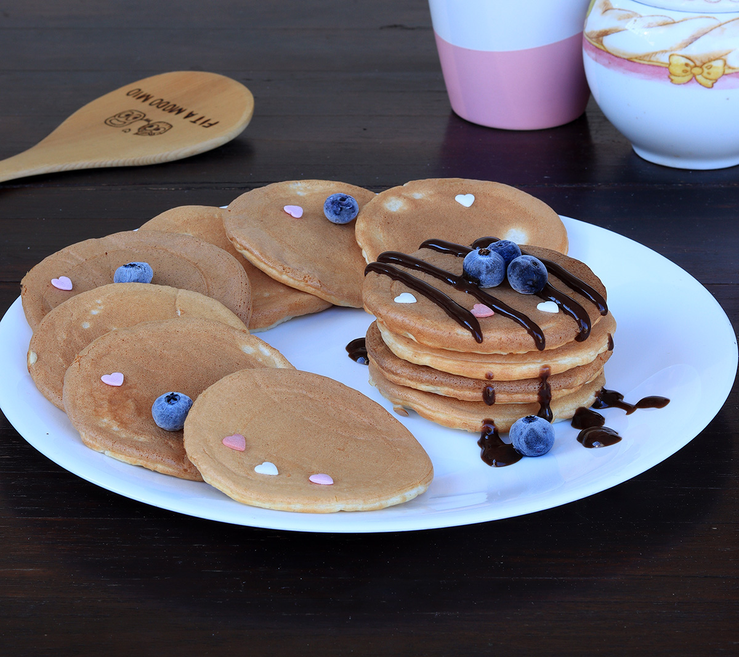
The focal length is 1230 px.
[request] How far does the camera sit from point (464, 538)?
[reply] 38.3 cm
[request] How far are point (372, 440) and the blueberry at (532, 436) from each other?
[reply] 5.3 cm
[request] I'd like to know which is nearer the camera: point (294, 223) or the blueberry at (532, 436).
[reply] the blueberry at (532, 436)
